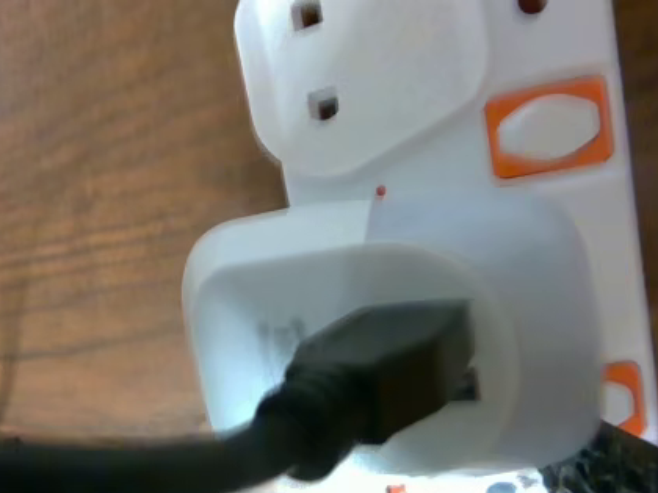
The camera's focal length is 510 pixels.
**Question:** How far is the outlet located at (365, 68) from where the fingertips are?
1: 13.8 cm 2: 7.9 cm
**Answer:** 2: 7.9 cm

